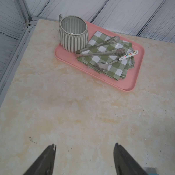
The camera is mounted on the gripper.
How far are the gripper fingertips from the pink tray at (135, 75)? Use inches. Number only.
13.2

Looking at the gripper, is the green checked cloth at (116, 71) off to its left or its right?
right

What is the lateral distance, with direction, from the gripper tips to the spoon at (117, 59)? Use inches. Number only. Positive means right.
5.0

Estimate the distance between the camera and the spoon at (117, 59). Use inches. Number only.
13.7

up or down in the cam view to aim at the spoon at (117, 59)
up

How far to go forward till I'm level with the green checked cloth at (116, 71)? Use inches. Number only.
10.5

